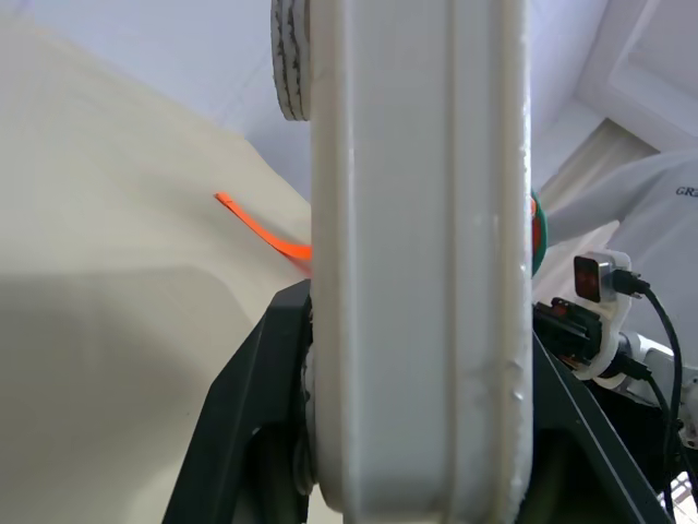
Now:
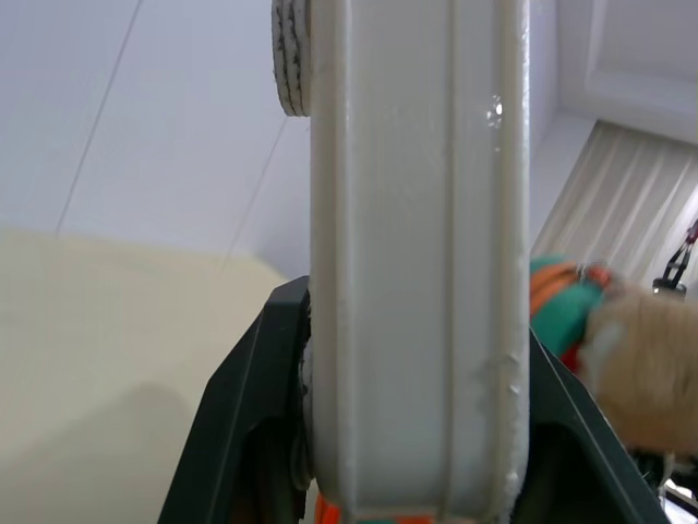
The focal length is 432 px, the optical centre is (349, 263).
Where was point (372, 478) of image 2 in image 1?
moved
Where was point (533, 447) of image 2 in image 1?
on the gripper
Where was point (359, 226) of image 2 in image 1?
moved
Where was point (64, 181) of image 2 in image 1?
out of view
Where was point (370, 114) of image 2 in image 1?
moved
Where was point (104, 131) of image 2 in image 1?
out of view
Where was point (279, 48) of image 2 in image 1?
on the gripper
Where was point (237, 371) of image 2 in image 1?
on the gripper
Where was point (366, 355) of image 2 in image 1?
moved
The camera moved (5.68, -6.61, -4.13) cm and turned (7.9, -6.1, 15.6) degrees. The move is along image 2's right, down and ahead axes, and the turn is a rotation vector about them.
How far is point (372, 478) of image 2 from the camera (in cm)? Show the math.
In image 1: it moved, so can't triangulate
Depth ≈ 6.0 cm
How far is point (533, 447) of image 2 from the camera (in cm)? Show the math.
In image 1: it moves with the camera, so can't triangulate
Depth ≈ 6.3 cm
